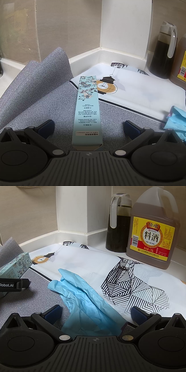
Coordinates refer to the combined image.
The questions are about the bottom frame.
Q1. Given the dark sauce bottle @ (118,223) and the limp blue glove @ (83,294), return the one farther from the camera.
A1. Probably the dark sauce bottle.

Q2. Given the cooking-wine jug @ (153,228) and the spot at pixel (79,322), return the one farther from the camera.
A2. Probably the cooking-wine jug @ (153,228).

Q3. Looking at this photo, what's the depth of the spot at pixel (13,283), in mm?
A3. Around 130 mm.

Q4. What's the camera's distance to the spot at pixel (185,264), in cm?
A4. Estimated at 26.9 cm.

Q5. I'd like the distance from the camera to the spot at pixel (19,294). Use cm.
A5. Around 17.5 cm.

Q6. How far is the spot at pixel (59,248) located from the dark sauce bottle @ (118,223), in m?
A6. They're about 0.206 m apart.

